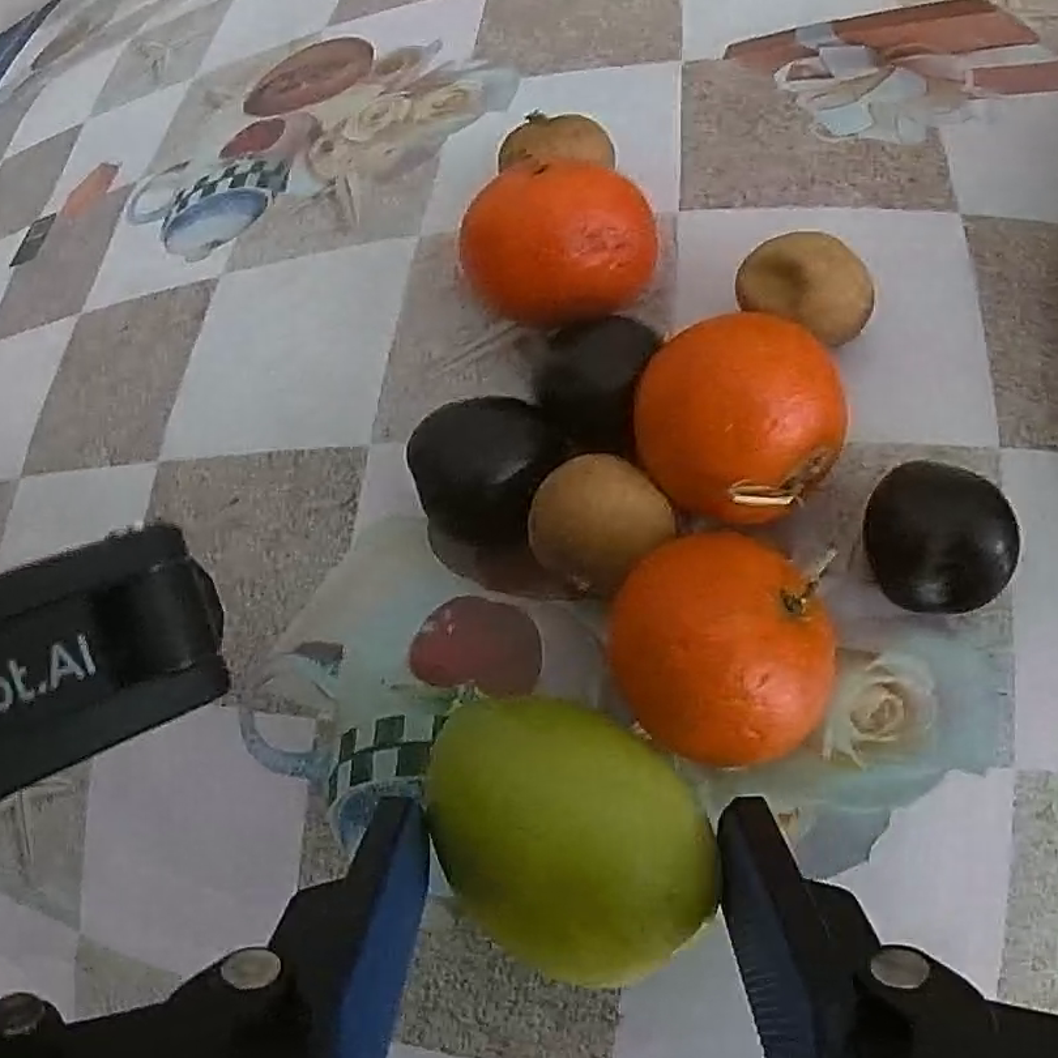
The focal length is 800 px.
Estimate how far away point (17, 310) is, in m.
0.239
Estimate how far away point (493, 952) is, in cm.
13.8
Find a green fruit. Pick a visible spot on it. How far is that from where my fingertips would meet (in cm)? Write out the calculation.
Where the fingertips would meet: at (570, 835), depth: about 12.9 cm
Green fruit: at (568, 866), depth: about 10.5 cm
Ahead = object depth - fingertip depth = 10.5 - 12.9 = -2.4 cm
Right of the fingertips: about 0.0 cm
Down from the fingertips: about -0.2 cm
Distance = sqrt(ahead^2 + right^2 + down^2) = sqrt((-2.4)^2 + 0.0^2 + (-0.2)^2) = 2.4 cm
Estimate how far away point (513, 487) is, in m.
0.142
